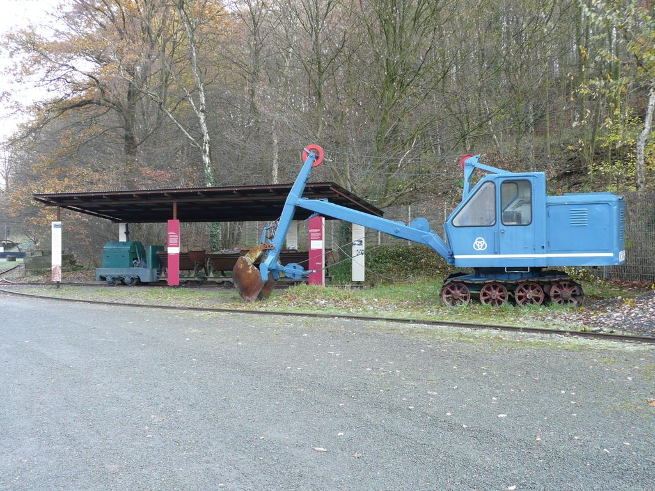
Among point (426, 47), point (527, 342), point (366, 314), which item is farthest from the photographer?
point (426, 47)

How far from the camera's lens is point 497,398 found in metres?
5.32

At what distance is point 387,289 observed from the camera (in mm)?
15859

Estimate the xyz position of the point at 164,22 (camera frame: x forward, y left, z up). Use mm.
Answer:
(26688, 8692, 11889)

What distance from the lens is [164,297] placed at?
1605cm

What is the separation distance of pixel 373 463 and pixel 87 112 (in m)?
29.4

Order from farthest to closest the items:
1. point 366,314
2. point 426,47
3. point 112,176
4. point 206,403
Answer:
point 112,176
point 426,47
point 366,314
point 206,403

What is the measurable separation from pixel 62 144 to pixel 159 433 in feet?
89.0

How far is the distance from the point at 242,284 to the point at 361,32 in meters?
11.6

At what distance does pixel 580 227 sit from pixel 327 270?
444 inches

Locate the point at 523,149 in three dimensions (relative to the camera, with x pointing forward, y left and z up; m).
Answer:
(22.14, -8.65, 4.25)

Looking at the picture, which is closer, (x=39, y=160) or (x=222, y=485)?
(x=222, y=485)

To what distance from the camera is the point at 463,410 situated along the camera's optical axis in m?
4.99

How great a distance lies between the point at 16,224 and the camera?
34.6 m

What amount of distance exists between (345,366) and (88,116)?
26.5 m

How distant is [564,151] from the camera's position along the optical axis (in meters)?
22.3

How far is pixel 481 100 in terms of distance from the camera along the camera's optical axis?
2062 centimetres

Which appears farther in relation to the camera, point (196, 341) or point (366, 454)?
point (196, 341)

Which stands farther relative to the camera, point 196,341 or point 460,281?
point 460,281

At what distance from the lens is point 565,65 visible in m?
20.3

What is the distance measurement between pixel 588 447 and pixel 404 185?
1749cm

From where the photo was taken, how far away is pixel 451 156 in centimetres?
1847

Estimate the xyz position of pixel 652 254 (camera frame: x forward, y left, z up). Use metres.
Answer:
(14.02, -9.09, -0.26)
